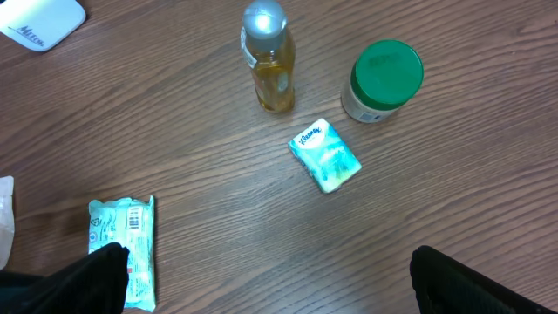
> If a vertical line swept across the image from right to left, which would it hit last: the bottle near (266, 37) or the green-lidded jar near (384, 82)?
the bottle
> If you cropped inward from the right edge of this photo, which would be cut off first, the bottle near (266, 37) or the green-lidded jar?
the green-lidded jar
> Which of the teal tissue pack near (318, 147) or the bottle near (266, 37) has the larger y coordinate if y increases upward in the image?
the bottle
